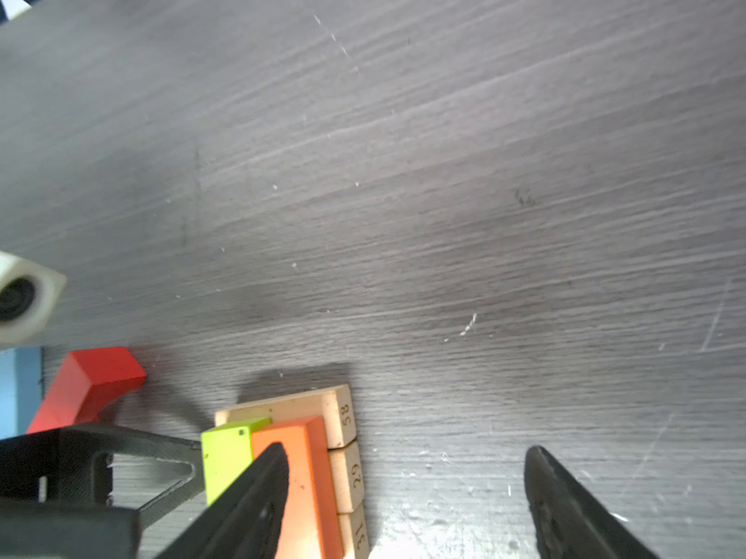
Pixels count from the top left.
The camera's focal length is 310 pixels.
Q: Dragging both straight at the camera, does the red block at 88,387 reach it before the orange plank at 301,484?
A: no
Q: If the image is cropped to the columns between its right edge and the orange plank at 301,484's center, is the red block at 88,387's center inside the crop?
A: no
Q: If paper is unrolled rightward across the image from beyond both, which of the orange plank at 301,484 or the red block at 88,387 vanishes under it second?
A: the orange plank
